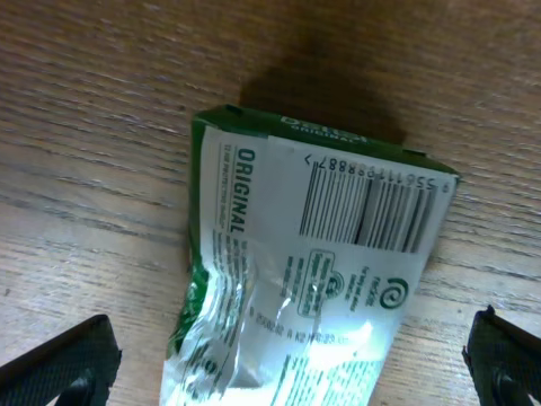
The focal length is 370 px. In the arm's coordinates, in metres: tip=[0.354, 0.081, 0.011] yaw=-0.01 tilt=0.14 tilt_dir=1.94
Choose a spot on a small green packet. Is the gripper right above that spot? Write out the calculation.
Small green packet: at (320, 202)
Spot straight below the gripper: (291, 332)
Gap right in the image ≈ 0.007 m
Gap up in the image ≈ 0.040 m
Image right, in the arm's axes = (cos(yaw), sin(yaw)) = (cos(-0.01), sin(-0.01)) = (1.000, -0.010)
Image up, in the arm's axes = (-sin(yaw), cos(yaw)) = (0.010, 1.000)
Move = gap right · image right + gap up · image up = 0.007 · (1.000, -0.010) + 0.040 · (0.010, 1.000) = (0.007, 0.040) m
New position = tip + move = (0.354, 0.081) + (0.007, 0.040) = (0.361, 0.121) m
Length of the move = √(0.007² + 0.040²) = 0.041 m
Lined up (within 0.02 m)? 0.041 ≥ 0.02, so no
